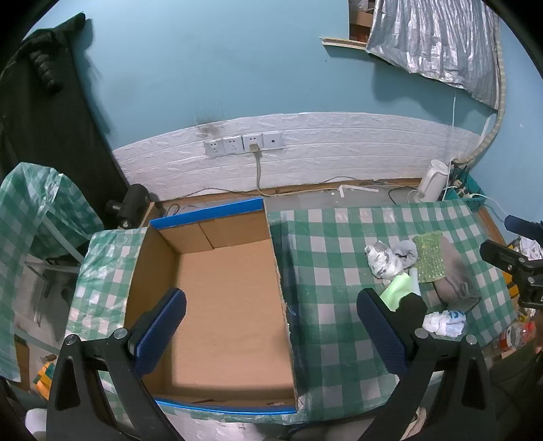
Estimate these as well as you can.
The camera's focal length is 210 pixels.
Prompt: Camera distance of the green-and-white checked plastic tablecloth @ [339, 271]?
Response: about 37.0 cm

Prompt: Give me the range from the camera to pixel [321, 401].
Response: about 22.0 cm

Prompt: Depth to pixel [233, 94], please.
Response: about 67.5 cm

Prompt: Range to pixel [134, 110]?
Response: about 65.0 cm

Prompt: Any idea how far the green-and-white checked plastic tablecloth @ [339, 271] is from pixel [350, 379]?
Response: about 19.9 cm

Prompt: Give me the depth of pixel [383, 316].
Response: about 7.6 cm

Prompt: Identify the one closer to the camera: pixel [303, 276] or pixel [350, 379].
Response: pixel [350, 379]

